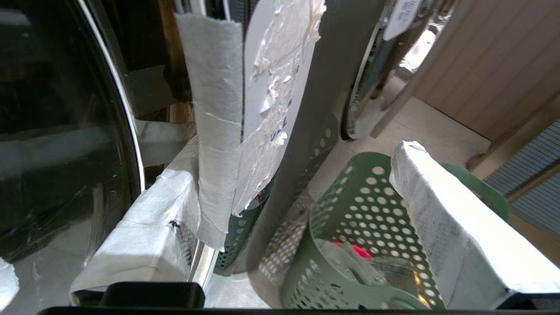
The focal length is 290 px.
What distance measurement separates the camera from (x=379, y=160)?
0.498 m
